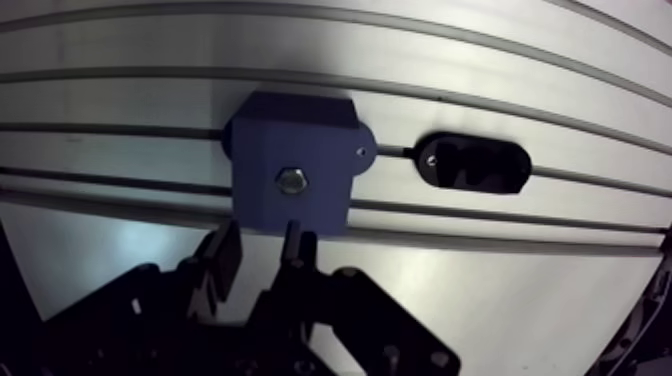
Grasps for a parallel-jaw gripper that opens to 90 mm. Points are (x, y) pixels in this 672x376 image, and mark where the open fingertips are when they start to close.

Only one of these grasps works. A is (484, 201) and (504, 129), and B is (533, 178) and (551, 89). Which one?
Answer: A

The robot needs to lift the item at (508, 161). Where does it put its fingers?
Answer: [[461, 206], [493, 121]]

